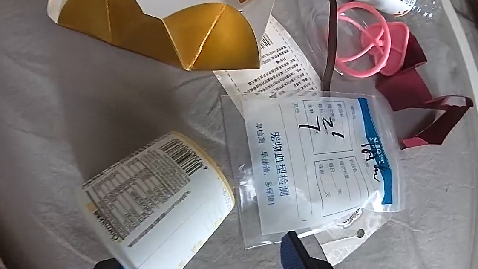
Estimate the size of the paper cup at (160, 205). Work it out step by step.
True size ≈ 5.4 cm
Edges: (118, 161), (201, 247)
Size in pixels = √((201 - 118)² + (247 - 161)²) = 120 px
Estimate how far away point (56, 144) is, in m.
0.140
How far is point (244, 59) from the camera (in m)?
0.133
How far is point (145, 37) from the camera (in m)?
0.128
